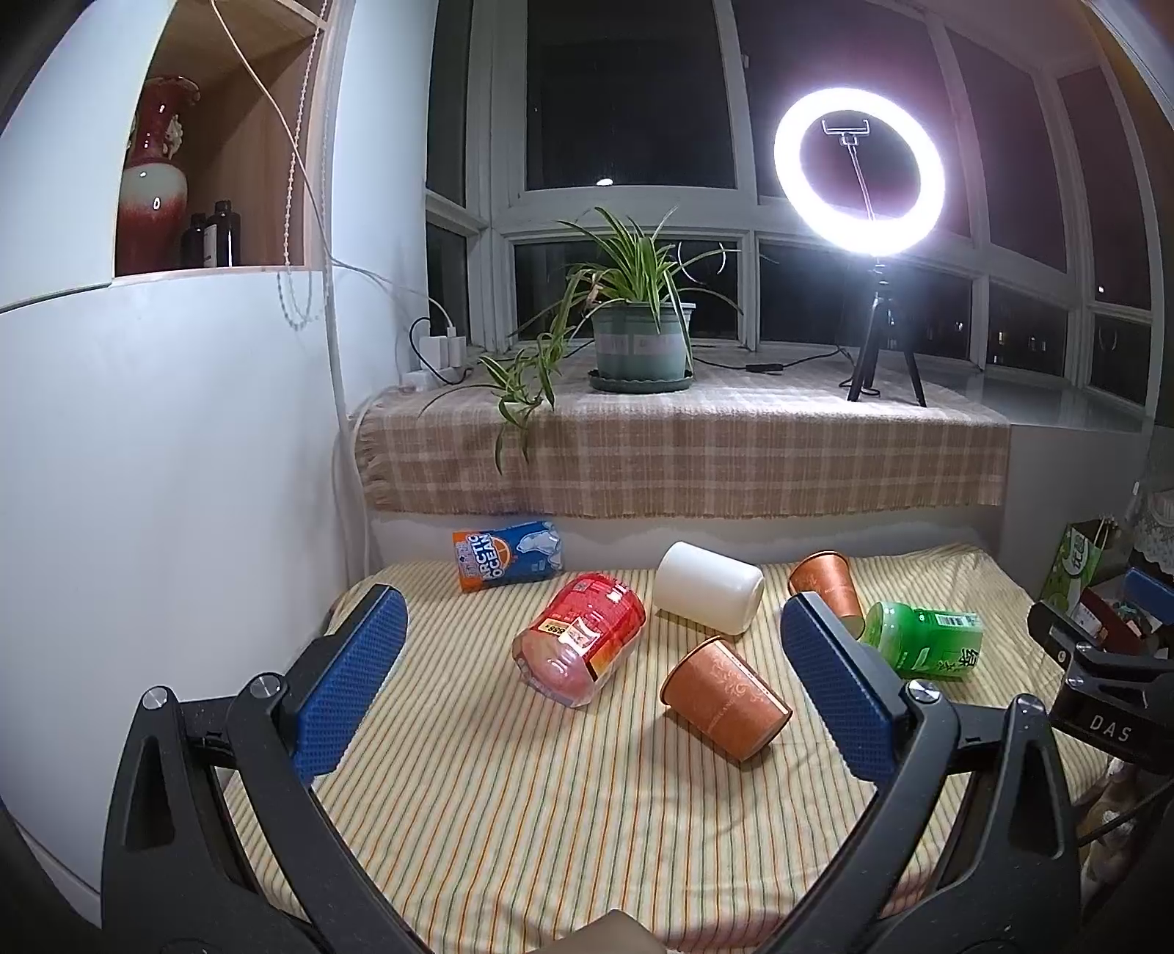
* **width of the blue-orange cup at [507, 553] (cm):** 6.4
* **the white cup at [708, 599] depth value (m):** 0.390
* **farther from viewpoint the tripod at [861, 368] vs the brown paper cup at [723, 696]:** tripod
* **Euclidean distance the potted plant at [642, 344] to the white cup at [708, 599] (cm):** 31.8
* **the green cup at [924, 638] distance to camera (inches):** 11.3
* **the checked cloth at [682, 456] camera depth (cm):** 49.4
